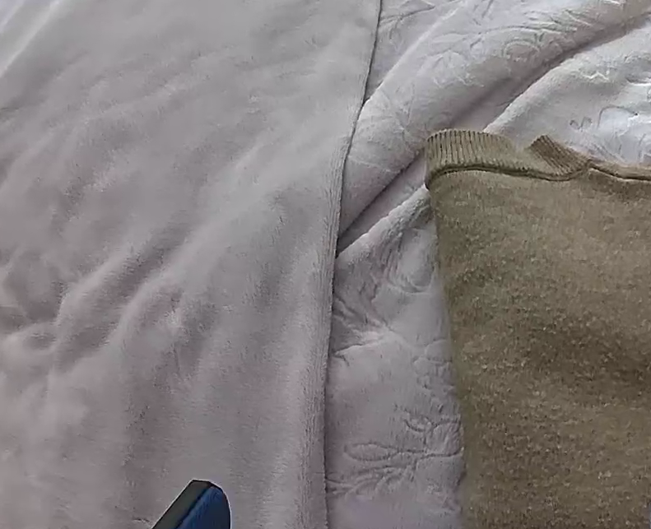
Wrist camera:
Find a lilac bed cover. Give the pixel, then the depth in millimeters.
[145, 188], 326 mm

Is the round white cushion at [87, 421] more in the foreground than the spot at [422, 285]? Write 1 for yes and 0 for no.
can't see any round white cushion

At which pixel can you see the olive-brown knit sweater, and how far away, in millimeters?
[639, 402], 196 mm

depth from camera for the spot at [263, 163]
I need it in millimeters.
approximately 306 mm

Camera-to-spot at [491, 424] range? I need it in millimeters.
approximately 211 mm

